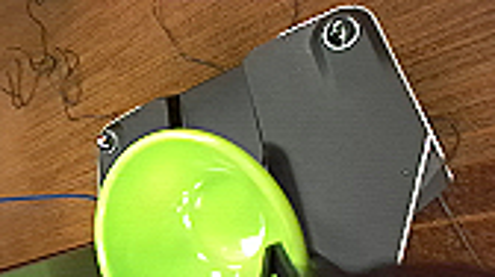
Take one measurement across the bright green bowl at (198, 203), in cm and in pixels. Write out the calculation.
True size ≈ 9.7 cm
Opposite edges: (98, 203), (287, 203)
Apparent size = 287 − 98 = 189 px
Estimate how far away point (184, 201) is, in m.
0.159
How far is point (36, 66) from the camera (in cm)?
116.4
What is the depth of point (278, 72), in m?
0.469
